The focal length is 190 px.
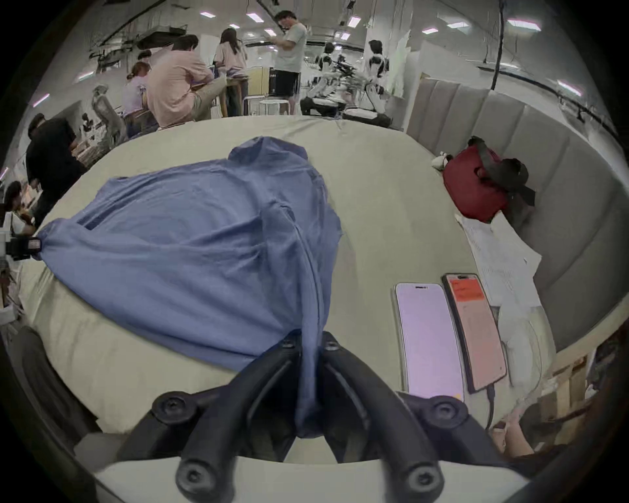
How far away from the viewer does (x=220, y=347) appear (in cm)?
12.8

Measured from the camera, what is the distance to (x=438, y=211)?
317 millimetres

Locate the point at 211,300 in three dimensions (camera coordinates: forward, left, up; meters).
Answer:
(0.151, 0.094, -0.044)

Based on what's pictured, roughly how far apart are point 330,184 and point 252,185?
0.145 m

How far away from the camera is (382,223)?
27.2cm

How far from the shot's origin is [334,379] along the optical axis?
2.66 inches

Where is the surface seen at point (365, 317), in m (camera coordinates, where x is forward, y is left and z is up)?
(0.176, -0.052, -0.066)

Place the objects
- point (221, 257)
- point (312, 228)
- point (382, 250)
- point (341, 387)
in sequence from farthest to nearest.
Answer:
1. point (382, 250)
2. point (312, 228)
3. point (221, 257)
4. point (341, 387)

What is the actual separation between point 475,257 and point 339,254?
0.807 ft

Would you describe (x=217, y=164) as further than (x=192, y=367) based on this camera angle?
Yes

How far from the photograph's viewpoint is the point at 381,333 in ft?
0.543

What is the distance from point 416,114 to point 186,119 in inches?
60.13

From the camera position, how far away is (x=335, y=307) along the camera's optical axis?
0.592 feet

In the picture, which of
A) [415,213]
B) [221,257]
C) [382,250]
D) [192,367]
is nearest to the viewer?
[192,367]

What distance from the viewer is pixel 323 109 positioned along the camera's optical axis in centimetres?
278.4

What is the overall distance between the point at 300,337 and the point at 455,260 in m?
0.266

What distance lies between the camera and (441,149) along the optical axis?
54.1 centimetres

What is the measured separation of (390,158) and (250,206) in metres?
0.435

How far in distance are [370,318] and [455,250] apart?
0.669 feet

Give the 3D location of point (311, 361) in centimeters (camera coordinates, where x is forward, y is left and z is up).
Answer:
(8.7, 0.1, -5.7)

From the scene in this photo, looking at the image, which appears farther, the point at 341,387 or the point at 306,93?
the point at 306,93

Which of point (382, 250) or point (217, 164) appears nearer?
point (382, 250)

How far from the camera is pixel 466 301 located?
0.185 metres
